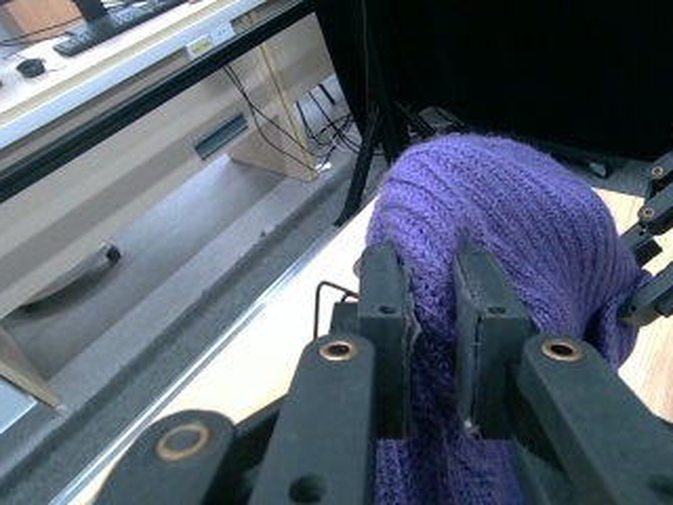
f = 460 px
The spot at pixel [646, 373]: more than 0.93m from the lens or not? No.
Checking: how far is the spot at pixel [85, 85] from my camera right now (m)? 1.20m.
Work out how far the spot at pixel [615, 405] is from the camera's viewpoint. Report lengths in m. 0.05m.
